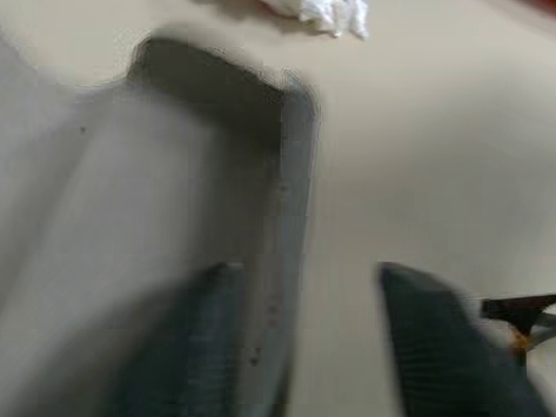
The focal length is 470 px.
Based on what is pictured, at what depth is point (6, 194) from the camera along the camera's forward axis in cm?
11.7

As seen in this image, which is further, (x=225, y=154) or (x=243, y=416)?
(x=225, y=154)

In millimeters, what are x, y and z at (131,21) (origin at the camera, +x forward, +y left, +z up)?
(184, 58, 73)

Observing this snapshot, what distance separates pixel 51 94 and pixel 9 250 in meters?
0.060

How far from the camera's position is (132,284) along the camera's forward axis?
0.112 m

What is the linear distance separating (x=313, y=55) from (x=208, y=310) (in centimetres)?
15.1

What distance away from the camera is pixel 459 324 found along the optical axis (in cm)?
7.6

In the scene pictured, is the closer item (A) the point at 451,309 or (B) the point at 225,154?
(A) the point at 451,309

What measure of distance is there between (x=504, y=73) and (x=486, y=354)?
209 mm

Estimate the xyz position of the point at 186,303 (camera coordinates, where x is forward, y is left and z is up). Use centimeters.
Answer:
(8.4, 1.7, -1.8)

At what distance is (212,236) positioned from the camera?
0.411 ft

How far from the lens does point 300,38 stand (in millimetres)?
211

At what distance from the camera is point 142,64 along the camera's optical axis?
0.528 feet

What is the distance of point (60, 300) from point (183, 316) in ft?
0.125

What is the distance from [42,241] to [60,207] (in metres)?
0.012

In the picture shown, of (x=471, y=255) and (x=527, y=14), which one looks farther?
(x=527, y=14)

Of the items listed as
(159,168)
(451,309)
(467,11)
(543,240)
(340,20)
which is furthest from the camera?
(467,11)

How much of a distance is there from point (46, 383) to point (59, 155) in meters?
0.066

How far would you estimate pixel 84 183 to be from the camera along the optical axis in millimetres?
126

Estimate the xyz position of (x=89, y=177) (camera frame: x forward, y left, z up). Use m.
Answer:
(0.129, 0.053, 0.009)

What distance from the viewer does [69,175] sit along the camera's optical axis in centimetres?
12.6

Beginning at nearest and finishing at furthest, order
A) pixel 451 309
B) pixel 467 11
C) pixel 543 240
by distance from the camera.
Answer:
pixel 451 309 → pixel 543 240 → pixel 467 11

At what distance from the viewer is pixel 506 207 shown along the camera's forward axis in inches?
6.80
